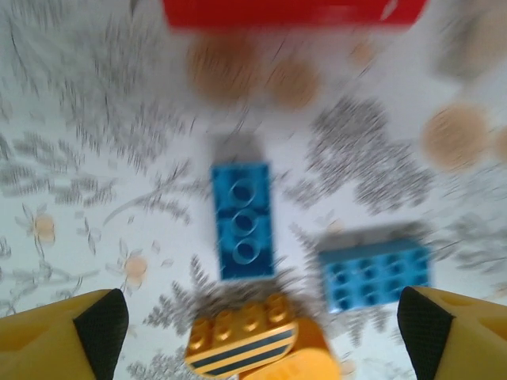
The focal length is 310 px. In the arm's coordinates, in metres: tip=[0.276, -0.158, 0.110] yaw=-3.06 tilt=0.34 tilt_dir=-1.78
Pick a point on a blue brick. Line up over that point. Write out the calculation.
Blue brick: at (243, 221)
Where the gripper would land: (246, 237)
Offset right in the image ≈ -0.001 m
Offset up in the image ≈ 0.009 m
Image right, in the arm's axes = (cos(yaw), sin(yaw)) = (cos(-3.06), sin(-3.06)) = (-0.997, -0.082)
Image up, in the arm's axes = (-sin(yaw), cos(yaw)) = (0.082, -0.997)
Move = offset right · image right + offset up · image up = -0.001 · (-0.997, -0.082) + 0.009 · (0.082, -0.997) = (0.002, -0.009) m
New position = tip + move = (0.276, -0.158) + (0.002, -0.009) = (0.278, -0.167) m
Length of the move = √(0.002² + (-0.009)²) = 0.009 m
Lined up before the move (within 0.02 m)? 0.009 < 0.02, so yes
